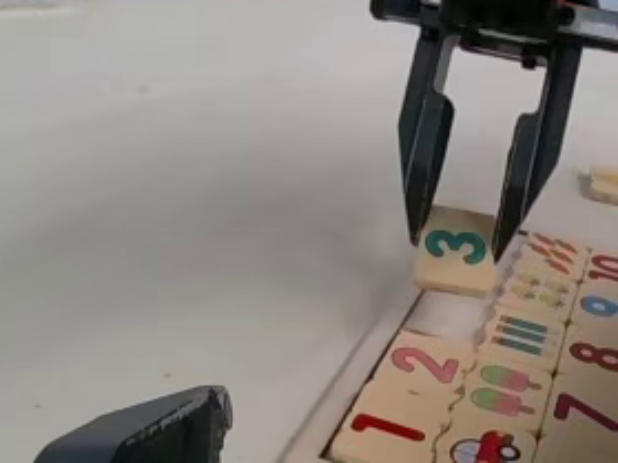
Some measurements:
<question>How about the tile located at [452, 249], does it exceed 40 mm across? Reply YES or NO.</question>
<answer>NO.</answer>
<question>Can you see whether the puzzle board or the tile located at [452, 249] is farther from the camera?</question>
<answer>tile</answer>
